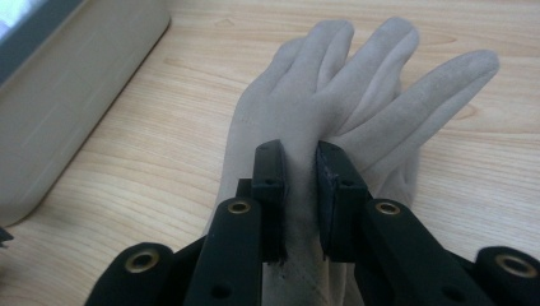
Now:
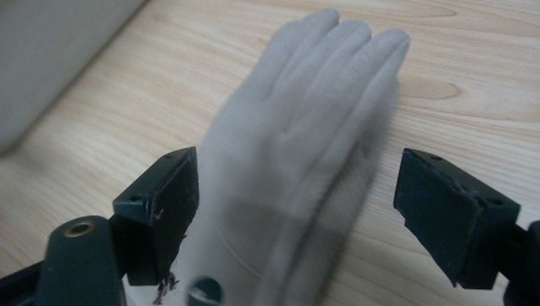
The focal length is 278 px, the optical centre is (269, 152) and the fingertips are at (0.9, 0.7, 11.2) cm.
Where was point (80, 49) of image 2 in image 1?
[98, 100]
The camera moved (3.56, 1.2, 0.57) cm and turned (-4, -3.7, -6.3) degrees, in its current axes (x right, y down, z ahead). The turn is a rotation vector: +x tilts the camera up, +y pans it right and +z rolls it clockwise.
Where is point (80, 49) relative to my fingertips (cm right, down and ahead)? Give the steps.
Match in image 1: (98, 100)
Lens distortion: small
Corrected for the turn = (98, 100) rotated by (4, 3.7, 6.3) degrees = (127, 65)
Disparity in x = 127 - 80 = 47 px
Pixels from centre = 127 - 269 = -142 px
Depth = (focal length * move right - pixels from centre * move ahead) / disparity = (278 * 3.56 - (-142) * 0.57) / 47 = (989.68 - (-80.94)) / 47 = 1070.62 / 47 = 22.8 cm
Right of the camera ~ -15.7 cm
Down from the camera ~ -8.6 cm
Offset = (right, down, depth) - fingertips = (-15.7, -8.6, 22.8) - (0.9, 0.7, 11.2) = (-16.6, -9.3, 11.6) cm
Would closing now pinch that exact spot? no
